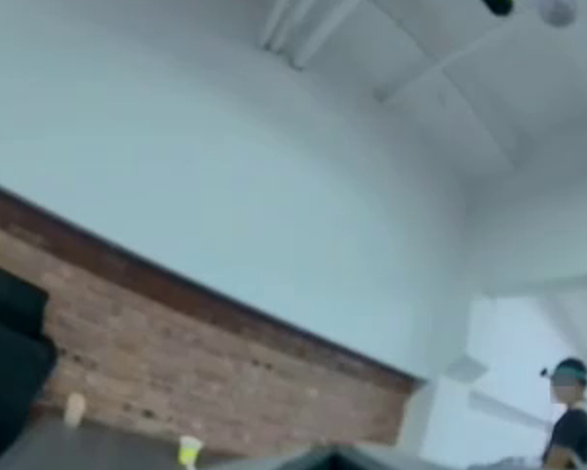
Question: Tell me the distance between the camera and the spot at (398, 166). (in metres)
Answer: 1.85

Question: Looking at this photo, what's the depth of the spot at (184, 96) (metres)?
Answer: 1.26

Question: what depth is the spot at (334, 342) at
(in metres)
Answer: 1.30

Question: Which one is farther, camera-wise: the spot at (476, 383) or the spot at (420, 449)?
Answer: spot at (476, 383)

Question: Tell me the distance from the viewpoint to the spot at (385, 162). (in metres)
Answer: 1.79

Question: depth of the spot at (474, 119)
(in metres)
Answer: 1.79

